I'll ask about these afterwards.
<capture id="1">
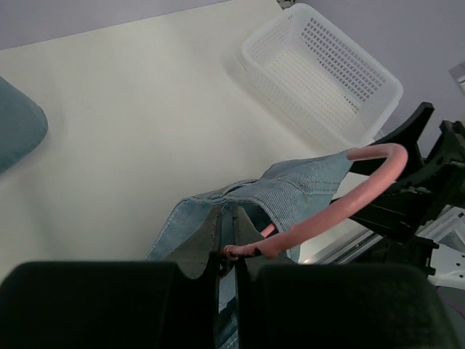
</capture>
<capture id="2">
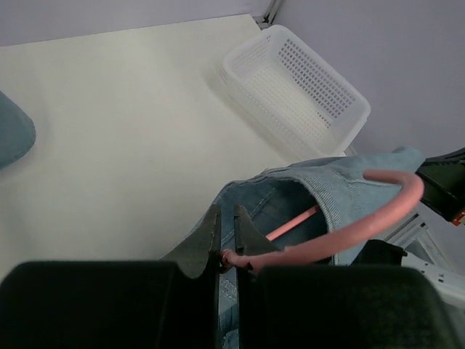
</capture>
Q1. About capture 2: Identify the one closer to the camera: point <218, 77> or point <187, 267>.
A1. Point <187, 267> is closer to the camera.

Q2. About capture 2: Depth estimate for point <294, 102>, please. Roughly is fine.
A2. Around 810 mm.

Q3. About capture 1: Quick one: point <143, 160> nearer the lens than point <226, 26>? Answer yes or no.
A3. yes

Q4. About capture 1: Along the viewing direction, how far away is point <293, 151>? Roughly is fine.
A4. Depth: 676 mm.

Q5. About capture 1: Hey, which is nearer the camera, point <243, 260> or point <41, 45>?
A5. Point <243, 260> is nearer.

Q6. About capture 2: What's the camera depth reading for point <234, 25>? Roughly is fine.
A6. About 865 mm from the camera.

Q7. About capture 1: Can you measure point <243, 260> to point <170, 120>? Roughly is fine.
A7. Roughly 593 mm in a straight line.

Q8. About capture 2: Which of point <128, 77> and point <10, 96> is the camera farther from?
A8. Point <128, 77> is further away.

